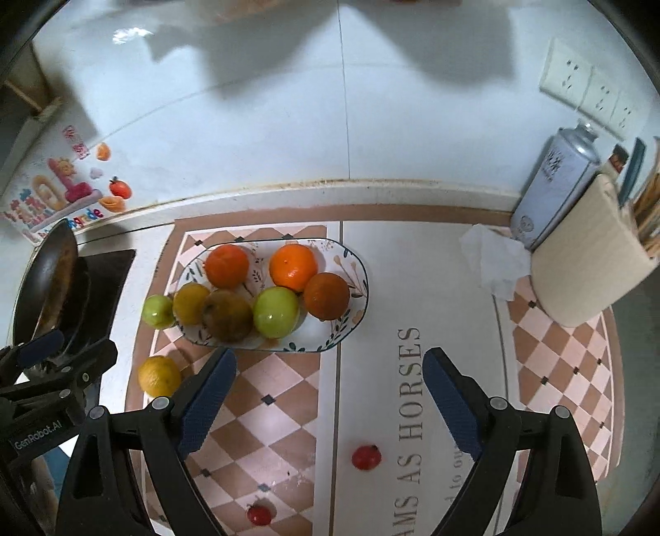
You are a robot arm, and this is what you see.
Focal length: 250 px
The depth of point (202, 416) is 74 mm.
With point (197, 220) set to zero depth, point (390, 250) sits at -68 mm.
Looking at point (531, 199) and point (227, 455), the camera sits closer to point (227, 455).
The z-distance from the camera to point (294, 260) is 302 mm.
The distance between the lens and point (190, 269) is 351 mm.
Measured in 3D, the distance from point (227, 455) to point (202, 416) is 256 mm.
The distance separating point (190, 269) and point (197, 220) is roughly 133 mm.
